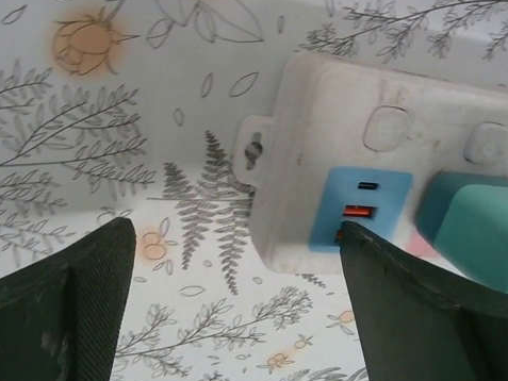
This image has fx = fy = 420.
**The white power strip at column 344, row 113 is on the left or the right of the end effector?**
right

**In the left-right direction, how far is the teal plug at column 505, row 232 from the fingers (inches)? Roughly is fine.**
right 3 in

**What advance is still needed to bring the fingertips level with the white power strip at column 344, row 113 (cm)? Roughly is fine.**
2 cm

